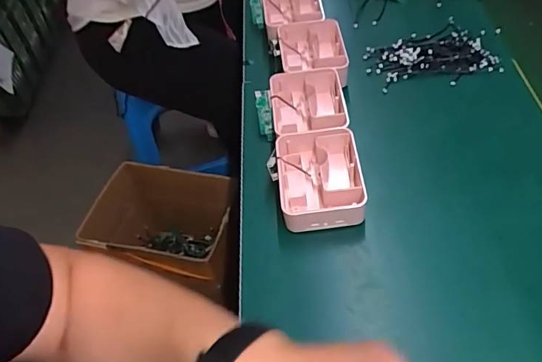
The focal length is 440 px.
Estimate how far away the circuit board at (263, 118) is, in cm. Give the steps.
Opposite edges: (260, 90), (269, 141)
Real size: about 7.3 cm
Apparent size = sqrt((269 - 260)^2 + (141 - 90)^2) = 52 px
Distance = focal length * real size / apparent size = 440 * 7.3 / 52 = 61.8 cm
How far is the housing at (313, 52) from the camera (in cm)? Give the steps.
Opposite edges: (280, 54), (347, 54)
Real size: about 10.5 cm
Apparent size = 347 - 280 = 67 px
Distance = focal length * real size / apparent size = 440 * 10.5 / 67 = 69.0 cm
